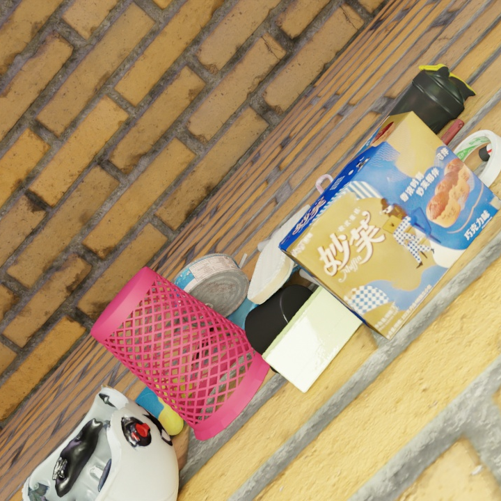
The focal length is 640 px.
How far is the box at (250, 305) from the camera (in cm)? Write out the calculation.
Edges: (295, 265), (239, 326)
Actual size ≈ 15.2 cm
Apparent size = √((295 − 239)² + (326 − 265)²) = 83 px
Depth = focal length × actual size ÷ apparent size = 640 × 15.2 ÷ 83 = 117.2 cm
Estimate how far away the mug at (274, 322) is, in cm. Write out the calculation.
Edges: (302, 285), (252, 347)
Actual size ≈ 11.1 cm
Apparent size = √((302 − 252)² + (347 − 285)²) = 80 px
Depth = focal length × actual size ÷ apparent size = 640 × 11.1 ÷ 80 = 88.8 cm
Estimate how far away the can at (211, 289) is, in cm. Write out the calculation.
Edges: (190, 263), (245, 299)
Actual size ≈ 11.1 cm
Apparent size = √((245 − 190)² + (299 − 263)²) = 66 px
Depth = focal length × actual size ÷ apparent size = 640 × 11.1 ÷ 66 = 107.6 cm
